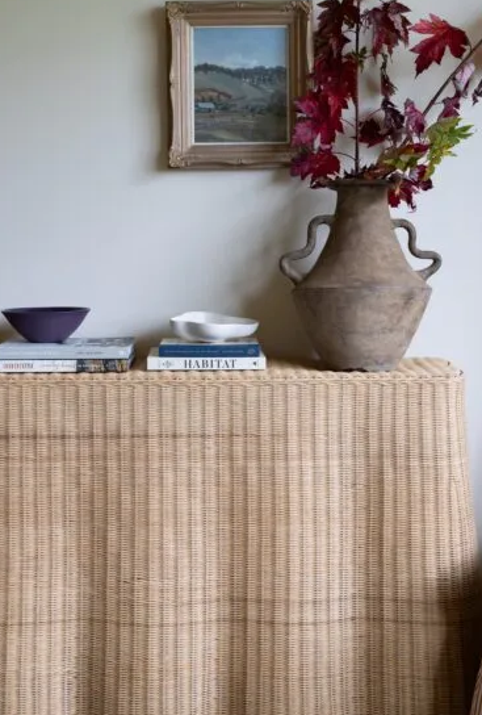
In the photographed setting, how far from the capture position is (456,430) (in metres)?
2.48

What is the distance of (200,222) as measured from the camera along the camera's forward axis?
9.17 ft

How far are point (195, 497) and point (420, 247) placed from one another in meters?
0.86

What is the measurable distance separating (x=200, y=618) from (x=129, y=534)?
244mm

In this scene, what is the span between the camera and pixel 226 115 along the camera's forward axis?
2749 millimetres

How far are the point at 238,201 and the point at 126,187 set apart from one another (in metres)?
0.29

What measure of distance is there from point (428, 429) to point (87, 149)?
3.67 feet

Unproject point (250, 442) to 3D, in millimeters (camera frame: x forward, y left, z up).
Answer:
(2463, -21, -187)

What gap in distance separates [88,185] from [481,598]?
4.72 ft

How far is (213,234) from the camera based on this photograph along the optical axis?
280 cm

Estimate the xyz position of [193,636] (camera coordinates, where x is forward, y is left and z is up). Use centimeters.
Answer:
(250, 10, -61)

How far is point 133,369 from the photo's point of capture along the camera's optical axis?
259 centimetres

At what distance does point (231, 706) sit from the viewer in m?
2.54

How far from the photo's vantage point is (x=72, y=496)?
250 cm

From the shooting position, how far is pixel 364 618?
250 centimetres

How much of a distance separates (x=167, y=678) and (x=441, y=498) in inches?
28.4

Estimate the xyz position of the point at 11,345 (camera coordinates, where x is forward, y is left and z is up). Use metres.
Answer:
(2.56, 0.53, 0.03)

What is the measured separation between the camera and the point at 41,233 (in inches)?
110
